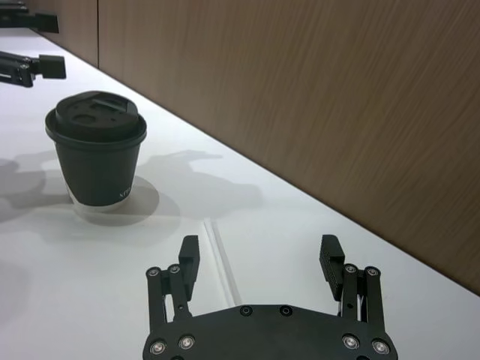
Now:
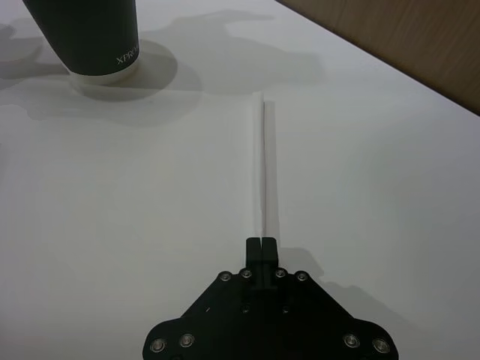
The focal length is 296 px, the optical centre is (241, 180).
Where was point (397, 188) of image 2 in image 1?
[323, 281]
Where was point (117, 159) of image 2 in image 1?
[124, 274]
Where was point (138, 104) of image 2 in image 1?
[133, 228]
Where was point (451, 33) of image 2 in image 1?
[338, 177]
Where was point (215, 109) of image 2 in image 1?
[192, 229]
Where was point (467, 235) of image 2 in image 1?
hidden
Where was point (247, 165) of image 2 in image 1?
[223, 272]
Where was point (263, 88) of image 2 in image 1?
[224, 212]
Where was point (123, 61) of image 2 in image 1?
[123, 195]
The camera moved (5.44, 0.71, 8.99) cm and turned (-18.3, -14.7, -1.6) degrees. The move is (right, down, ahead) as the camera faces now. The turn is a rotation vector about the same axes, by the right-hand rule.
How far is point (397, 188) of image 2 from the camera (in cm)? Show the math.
Match in image 1: (323, 281)
Lens distortion: small
Corrected for the turn = (323, 281) rotated by (18.3, 14.7, 1.6) degrees = (404, 191)
Shift in x = 404 - 397 = 7 px, too small to triangulate
Depth by eye ~ 21.9 cm
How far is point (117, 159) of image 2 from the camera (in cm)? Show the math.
Match in image 1: (124, 274)
Lens distortion: small
Corrected for the turn = (124, 274) rotated by (18.3, 14.7, 1.6) degrees = (208, 171)
Shift in x = 208 - 117 = 91 px
Pixels from centre = 208 - 241 = -33 px
Depth = (focal length * move right - pixels from centre * move ahead) / shift = (296 * 5.44 - (-33) * 8.99) / 91 = (1610.24 - (-296.67)) / 91 = 1906.91 / 91 = 21.0 cm
